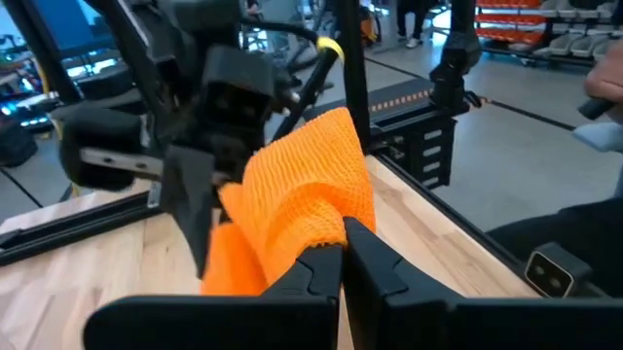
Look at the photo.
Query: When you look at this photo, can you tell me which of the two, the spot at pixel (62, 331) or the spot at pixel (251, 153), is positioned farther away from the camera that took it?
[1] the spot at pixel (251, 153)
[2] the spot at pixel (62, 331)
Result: 2
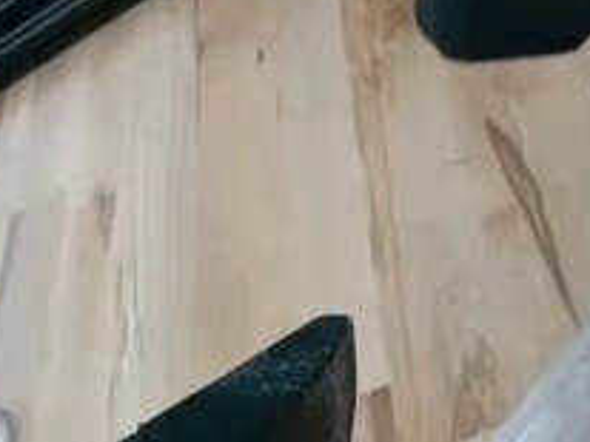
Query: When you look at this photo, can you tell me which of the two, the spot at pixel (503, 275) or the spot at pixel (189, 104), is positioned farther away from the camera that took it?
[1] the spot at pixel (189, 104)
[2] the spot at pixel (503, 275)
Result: 1
